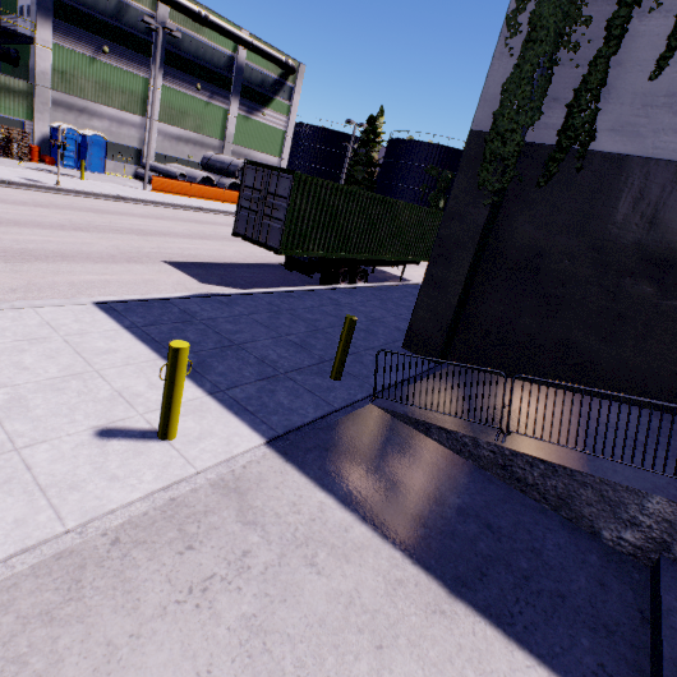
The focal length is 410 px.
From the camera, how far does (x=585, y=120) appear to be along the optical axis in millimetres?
7350

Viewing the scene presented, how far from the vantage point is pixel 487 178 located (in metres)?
7.96

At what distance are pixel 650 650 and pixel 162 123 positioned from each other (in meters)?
42.1

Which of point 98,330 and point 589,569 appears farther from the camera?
point 98,330

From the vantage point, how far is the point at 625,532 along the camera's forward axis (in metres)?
4.96

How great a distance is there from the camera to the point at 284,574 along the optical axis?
3647 millimetres

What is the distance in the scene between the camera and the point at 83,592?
3104mm

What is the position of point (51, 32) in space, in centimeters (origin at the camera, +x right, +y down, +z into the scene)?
(-1962, -2098, 2684)

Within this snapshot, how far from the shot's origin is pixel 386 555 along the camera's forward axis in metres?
4.11

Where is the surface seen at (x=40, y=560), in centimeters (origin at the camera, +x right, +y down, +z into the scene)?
(-231, 170, 323)

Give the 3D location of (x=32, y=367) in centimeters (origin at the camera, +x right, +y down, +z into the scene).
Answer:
(-408, 37, 545)

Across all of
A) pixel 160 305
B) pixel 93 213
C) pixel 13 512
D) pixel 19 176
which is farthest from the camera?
pixel 19 176

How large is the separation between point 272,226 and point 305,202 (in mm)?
1229

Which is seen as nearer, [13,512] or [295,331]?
[13,512]

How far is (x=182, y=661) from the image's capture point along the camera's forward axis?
2866 mm

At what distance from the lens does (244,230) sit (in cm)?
1276

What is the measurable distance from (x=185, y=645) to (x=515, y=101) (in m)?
9.28

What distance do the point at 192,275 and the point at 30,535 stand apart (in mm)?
9703

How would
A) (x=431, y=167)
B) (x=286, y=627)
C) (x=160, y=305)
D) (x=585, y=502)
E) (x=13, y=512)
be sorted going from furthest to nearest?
1. (x=431, y=167)
2. (x=160, y=305)
3. (x=585, y=502)
4. (x=13, y=512)
5. (x=286, y=627)

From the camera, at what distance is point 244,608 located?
3.29m

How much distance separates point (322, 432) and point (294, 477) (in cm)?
107

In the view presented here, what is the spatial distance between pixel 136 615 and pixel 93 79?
38449mm

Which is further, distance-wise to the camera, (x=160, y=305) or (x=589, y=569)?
(x=160, y=305)
